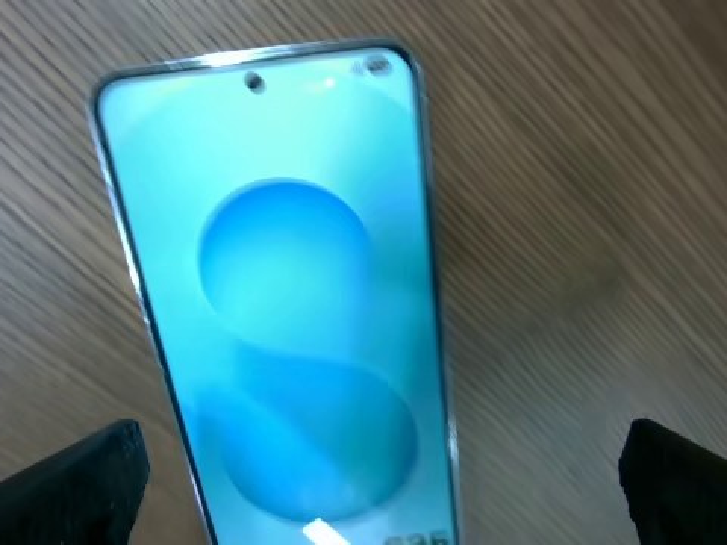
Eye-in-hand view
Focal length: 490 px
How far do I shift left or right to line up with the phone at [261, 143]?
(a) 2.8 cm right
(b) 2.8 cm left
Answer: b
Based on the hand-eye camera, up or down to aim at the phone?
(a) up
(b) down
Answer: a
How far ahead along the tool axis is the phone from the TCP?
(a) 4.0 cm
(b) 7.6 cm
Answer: a
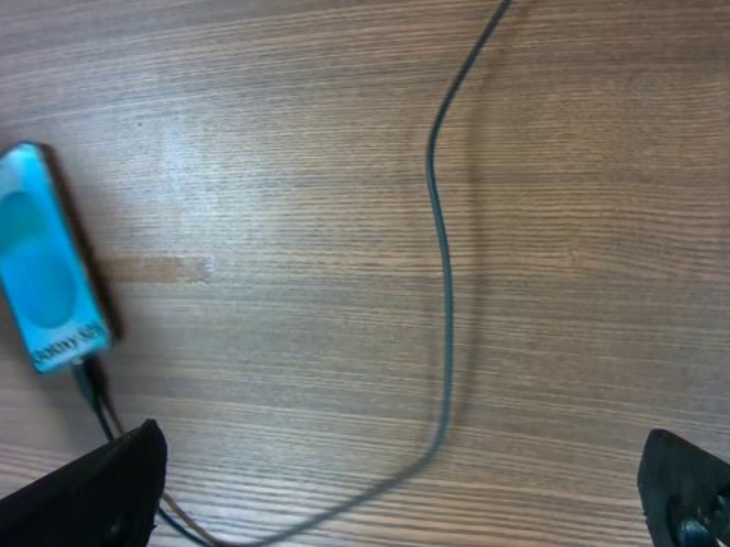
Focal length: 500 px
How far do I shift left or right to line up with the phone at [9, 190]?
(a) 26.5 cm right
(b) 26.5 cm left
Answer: b
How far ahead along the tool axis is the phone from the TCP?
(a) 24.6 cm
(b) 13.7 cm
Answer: a
